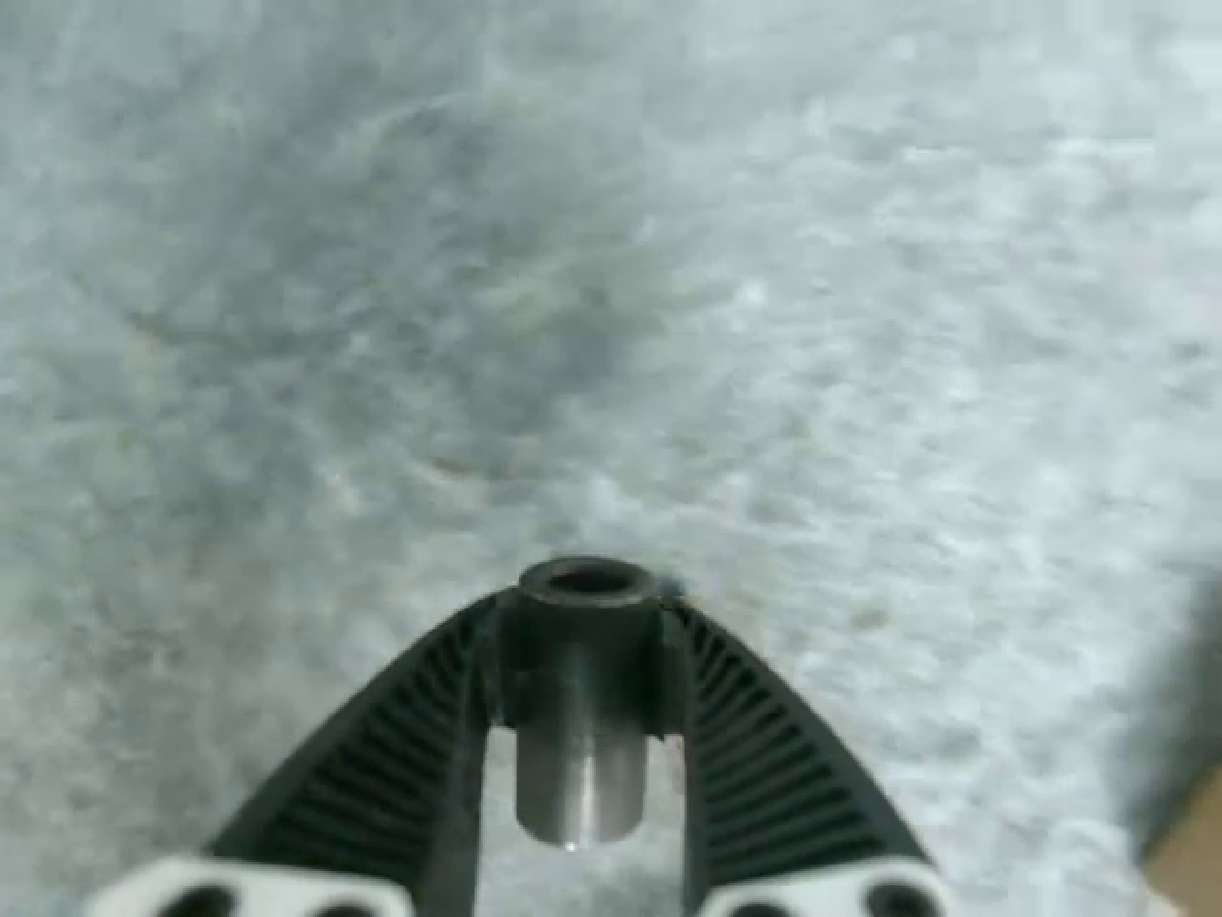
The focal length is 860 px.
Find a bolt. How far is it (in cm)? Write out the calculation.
Position in the image: (581, 765)
Opposite edges: (581, 556), (581, 847)
Size in pixels = 847 - 556 = 291 px
Real size: about 4.0 cm
Distance = focal length * real size / size in pixels = 860 * 4.0 / 291 = 11.8 cm
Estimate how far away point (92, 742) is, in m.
0.174
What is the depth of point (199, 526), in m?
0.175
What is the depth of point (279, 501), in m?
0.175
